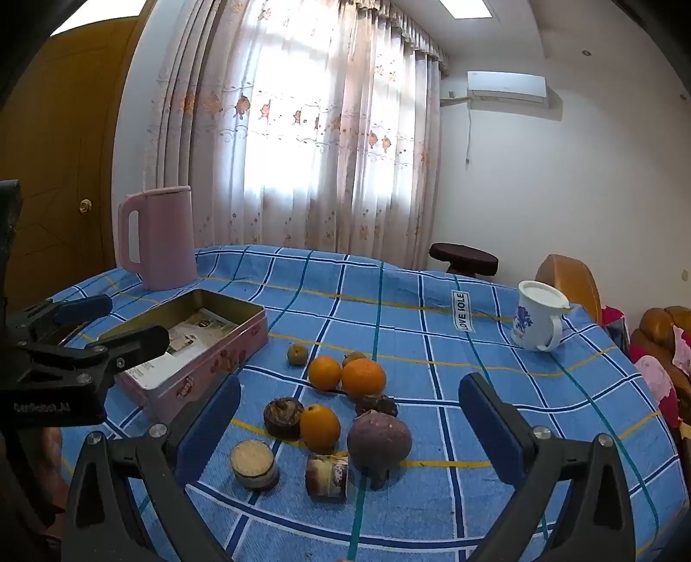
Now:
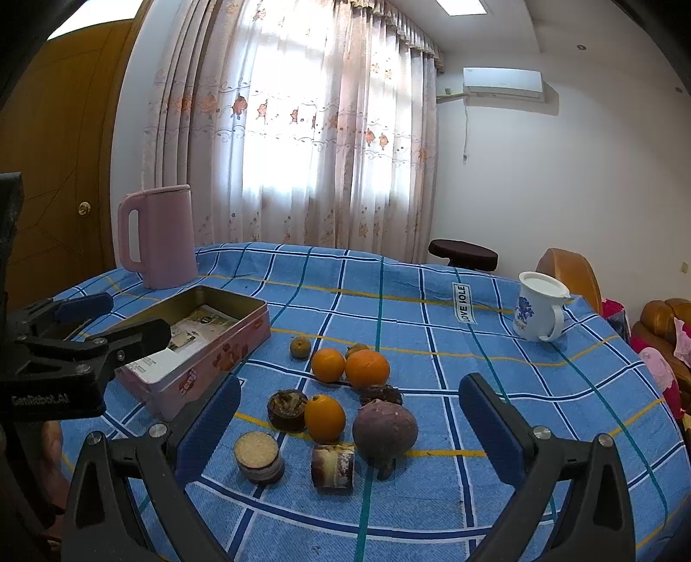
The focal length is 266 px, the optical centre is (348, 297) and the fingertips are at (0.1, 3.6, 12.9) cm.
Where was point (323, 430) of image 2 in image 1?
[318, 439]
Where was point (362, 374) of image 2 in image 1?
[359, 383]
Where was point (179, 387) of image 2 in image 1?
[177, 393]
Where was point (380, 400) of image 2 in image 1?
[375, 411]
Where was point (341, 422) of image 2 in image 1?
[336, 432]
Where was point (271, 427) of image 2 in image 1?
[266, 435]
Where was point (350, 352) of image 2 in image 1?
[346, 360]
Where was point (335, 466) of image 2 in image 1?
[329, 476]
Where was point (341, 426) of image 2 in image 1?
[336, 435]
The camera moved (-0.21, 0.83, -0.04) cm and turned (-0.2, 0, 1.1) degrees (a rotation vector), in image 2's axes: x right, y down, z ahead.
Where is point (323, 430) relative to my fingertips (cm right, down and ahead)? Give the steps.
Match in image 1: (318, 439)
Lens distortion: too large to triangulate
Estimated depth: about 19.1 cm
Right of the camera: about -2.0 cm
Down from the camera: about 10.5 cm
From the fingertips = (right, down, depth) - fingertips = (-2.0, 10.5, 19.1) - (0.1, 3.6, 12.9) = (-2.1, 6.9, 6.2) cm
Would closing now pinch that exact spot? no
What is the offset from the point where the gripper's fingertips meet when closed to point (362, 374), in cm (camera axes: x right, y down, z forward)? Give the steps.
Match in image 1: (359, 383)
Lens distortion: small
With the camera's turn undone = (359, 383) rotated by (0.2, 0, -1.1) degrees = (361, 382)
Parallax in y = 382 - 374 = 8 px, too small to triangulate
Estimated depth: about 25.4 cm
Right of the camera: about 1.4 cm
Down from the camera: about 7.5 cm
From the fingertips = (right, down, depth) - fingertips = (1.4, 7.5, 25.4) - (0.1, 3.6, 12.9) = (1.3, 3.9, 12.5) cm
Would closing now pinch that exact spot? no
